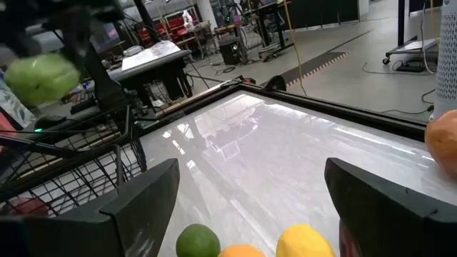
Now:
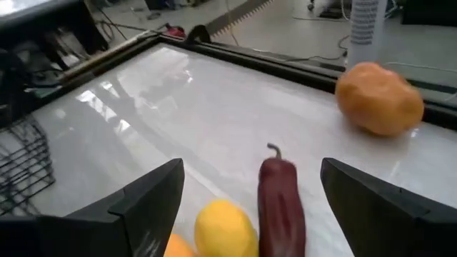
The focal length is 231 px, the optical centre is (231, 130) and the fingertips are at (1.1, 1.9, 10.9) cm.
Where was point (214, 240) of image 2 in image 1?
out of view
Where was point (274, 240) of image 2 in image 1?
out of view
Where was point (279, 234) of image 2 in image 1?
out of view
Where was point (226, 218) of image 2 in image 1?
[311, 240]
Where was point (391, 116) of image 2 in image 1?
out of view
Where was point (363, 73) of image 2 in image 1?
[456, 119]
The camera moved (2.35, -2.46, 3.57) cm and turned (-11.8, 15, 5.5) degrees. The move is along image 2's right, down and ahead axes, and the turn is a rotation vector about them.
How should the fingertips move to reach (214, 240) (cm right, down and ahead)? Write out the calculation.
Match in image 1: out of view, so can't triangulate
Depth by eye ≈ 17.4 cm
Right of the camera = (x − centre x) × depth ÷ focal length = (214 − 231) × 17.4 ÷ 231 = -1.3 cm
Down from the camera = (y − centre y) × depth ÷ focal length = (240 − 130) × 17.4 ÷ 231 = 8.3 cm
From the fingertips = (right, down, depth) − fingertips = (-1.3, 8.3, 17.4) − (1.1, 1.9, 10.9) = (-2.4, 6.4, 6.5) cm
Would the fingertips close on that exact spot? no
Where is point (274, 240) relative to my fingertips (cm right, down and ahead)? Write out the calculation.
Match in image 1: out of view, so can't triangulate
Depth by eye ≈ 17.5 cm
Right of the camera = (x − centre x) × depth ÷ focal length = (274 − 231) × 17.5 ÷ 231 = 3.3 cm
Down from the camera = (y − centre y) × depth ÷ focal length = (240 − 130) × 17.5 ÷ 231 = 8.3 cm
From the fingertips = (right, down, depth) − fingertips = (3.3, 8.3, 17.5) − (1.1, 1.9, 10.9) = (2.2, 6.4, 6.6) cm
Would the fingertips close on that exact spot? no
